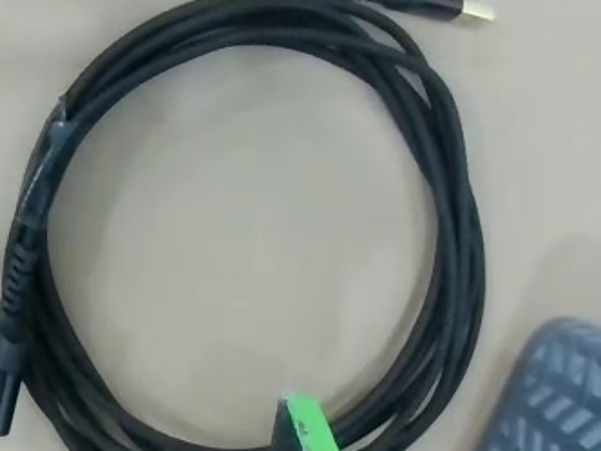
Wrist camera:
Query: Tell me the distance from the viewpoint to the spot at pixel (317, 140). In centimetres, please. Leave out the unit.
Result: 20.9
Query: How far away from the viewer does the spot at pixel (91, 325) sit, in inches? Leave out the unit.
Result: 7.9
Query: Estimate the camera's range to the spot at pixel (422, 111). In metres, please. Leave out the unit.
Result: 0.212
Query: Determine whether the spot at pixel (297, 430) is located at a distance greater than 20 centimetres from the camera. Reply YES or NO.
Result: NO.
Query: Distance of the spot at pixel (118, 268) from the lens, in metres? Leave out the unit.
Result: 0.200
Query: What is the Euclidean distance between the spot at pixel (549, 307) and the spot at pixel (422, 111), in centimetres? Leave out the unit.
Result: 9.4
